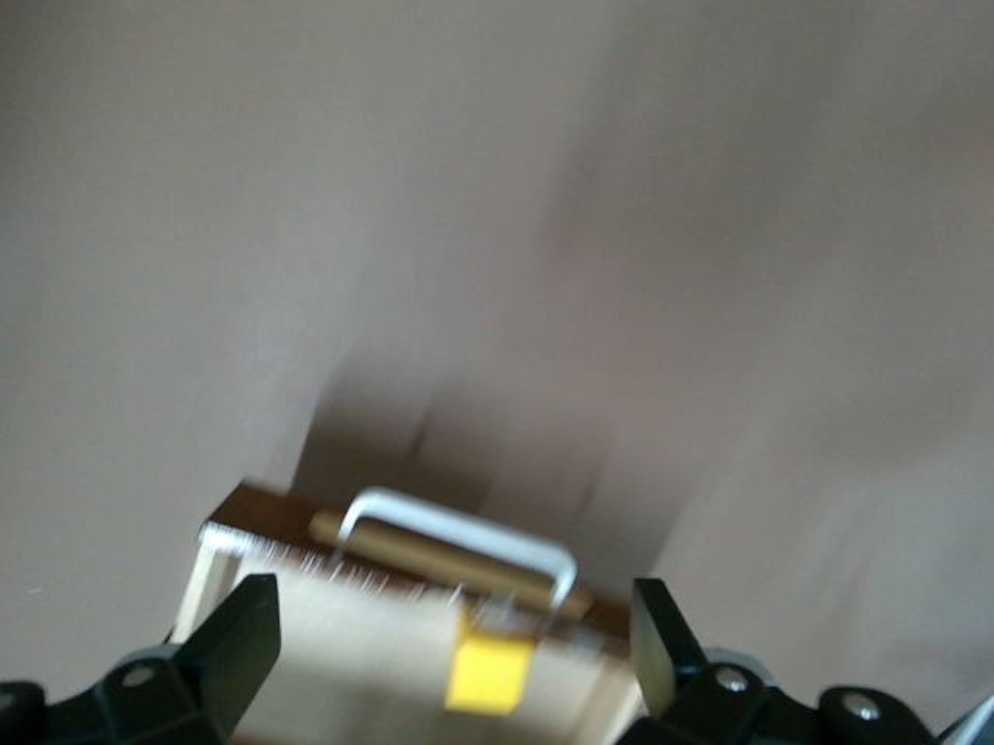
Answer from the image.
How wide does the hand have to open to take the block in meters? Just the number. 0.05
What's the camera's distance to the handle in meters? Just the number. 0.43
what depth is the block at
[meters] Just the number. 0.43
